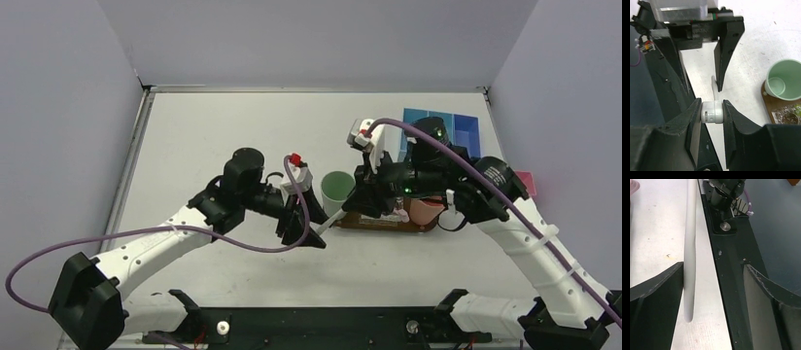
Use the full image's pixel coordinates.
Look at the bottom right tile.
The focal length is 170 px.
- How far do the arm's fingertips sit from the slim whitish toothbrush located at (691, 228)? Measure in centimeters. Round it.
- approx. 5 cm
